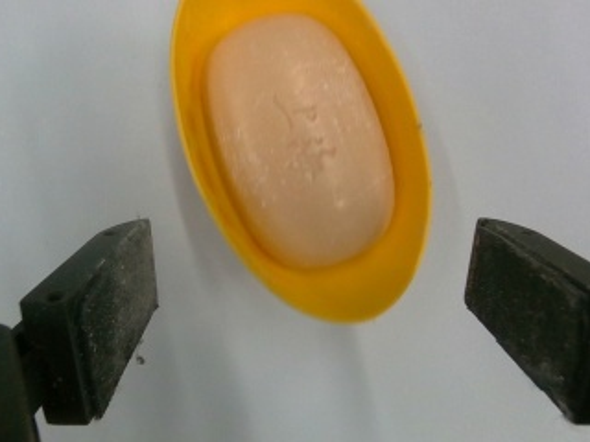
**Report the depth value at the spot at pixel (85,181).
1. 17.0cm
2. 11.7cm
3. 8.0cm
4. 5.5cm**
1

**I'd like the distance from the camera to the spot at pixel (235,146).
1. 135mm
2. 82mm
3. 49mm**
1

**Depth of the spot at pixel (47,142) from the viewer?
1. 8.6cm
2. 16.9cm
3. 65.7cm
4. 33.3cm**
2

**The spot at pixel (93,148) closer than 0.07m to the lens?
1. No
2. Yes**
1

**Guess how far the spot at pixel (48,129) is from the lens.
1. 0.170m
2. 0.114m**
1

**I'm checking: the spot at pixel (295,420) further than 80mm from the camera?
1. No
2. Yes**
2

